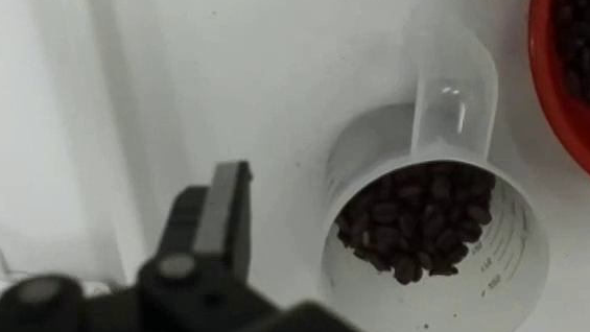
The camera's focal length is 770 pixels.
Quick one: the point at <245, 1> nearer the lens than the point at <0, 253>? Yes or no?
yes

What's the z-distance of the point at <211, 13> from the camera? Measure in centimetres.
33.0cm

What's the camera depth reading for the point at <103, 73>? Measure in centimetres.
33.1cm

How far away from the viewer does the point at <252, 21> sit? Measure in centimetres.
33.0cm

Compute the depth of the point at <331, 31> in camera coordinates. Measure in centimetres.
33.2cm

